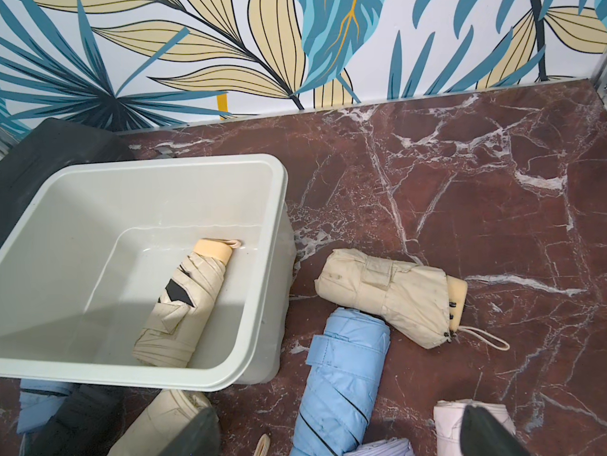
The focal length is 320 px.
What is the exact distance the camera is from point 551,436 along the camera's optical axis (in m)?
0.271

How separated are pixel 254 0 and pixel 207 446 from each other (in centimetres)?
56.2

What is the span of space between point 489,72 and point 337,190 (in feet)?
1.120

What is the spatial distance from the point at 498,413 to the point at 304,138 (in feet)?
1.512

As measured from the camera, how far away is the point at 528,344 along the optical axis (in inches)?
12.37

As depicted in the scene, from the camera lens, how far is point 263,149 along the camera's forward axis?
0.576 meters

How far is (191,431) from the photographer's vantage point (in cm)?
8.4

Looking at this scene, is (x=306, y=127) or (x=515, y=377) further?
(x=306, y=127)

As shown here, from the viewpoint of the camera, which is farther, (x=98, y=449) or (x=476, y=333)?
(x=98, y=449)

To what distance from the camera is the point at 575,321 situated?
0.313 metres

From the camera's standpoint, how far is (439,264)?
0.387 metres

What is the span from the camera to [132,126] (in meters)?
0.725

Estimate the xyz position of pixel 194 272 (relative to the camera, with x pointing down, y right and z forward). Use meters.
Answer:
(0.054, -0.136, 0.428)

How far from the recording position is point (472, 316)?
0.345 m

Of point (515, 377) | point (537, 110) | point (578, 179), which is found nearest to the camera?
point (515, 377)

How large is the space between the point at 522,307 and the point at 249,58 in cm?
54.9

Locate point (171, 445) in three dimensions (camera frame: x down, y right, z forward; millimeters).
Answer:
(49, -31, 80)
